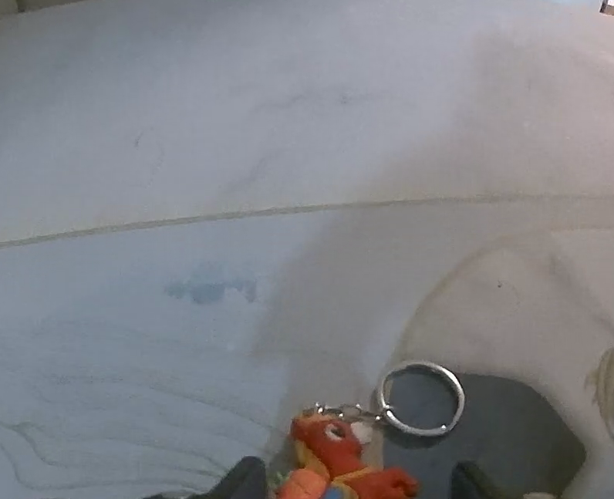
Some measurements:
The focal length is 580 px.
how much further back is the point at (54, 119) compared to the point at (596, 319)
No need to be exact. 10 cm.
Is the camera more than 15 cm away from the point at (351, 256)? True or false? True.
Depth difference? the point at (338, 316) vs. the point at (396, 423). No need to be exact. 3 cm.
